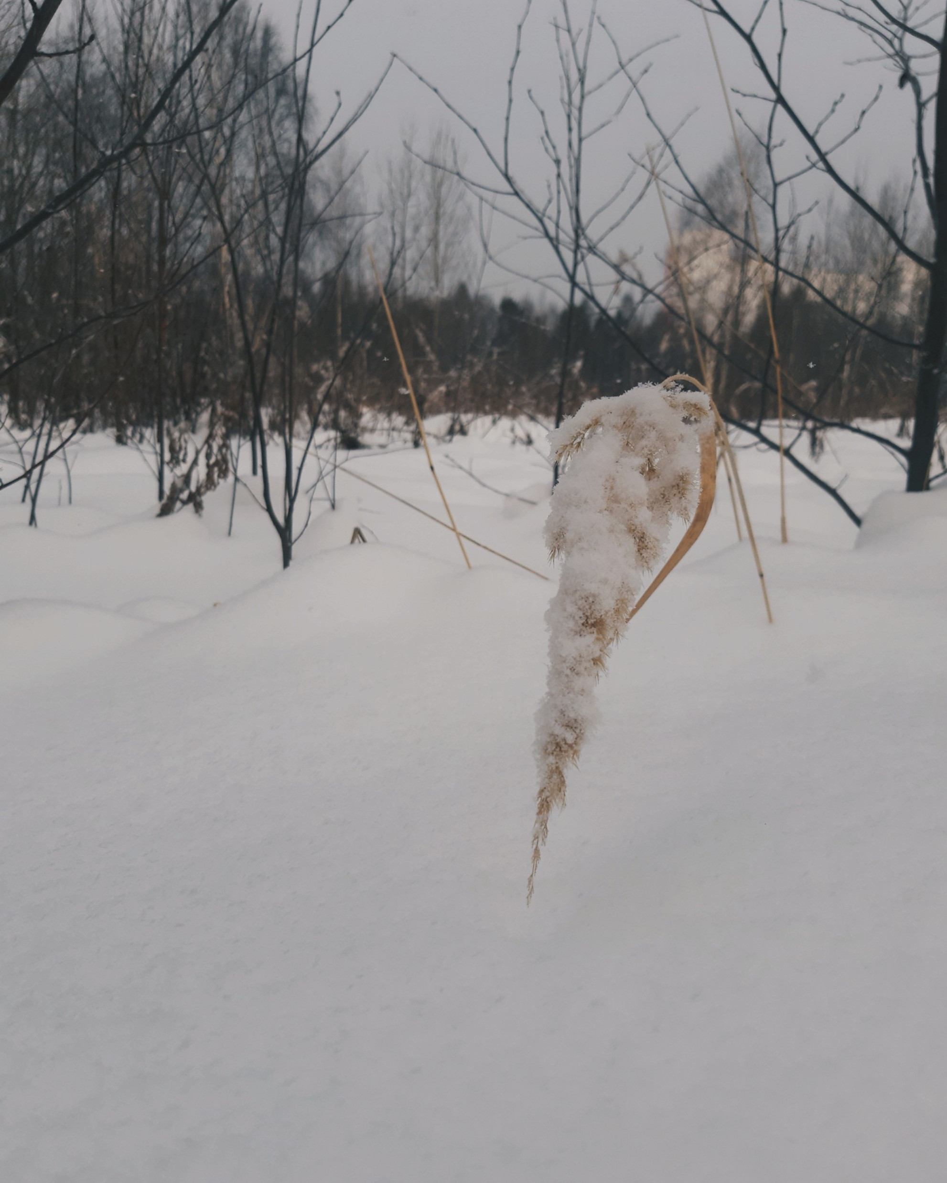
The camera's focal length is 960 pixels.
Question: camera to the thin reed stem at (415, 405) distance pls
Reply in plain English.
Answer: Along the camera's viewing axis, the thin reed stem at (415, 405) is 4.6 feet out.

Question: Quick question, how long is the thin reed stem at (415, 405)? Reply in plain English.
Answer: Measured along its longest side, the thin reed stem at (415, 405) is about 1.6 feet.

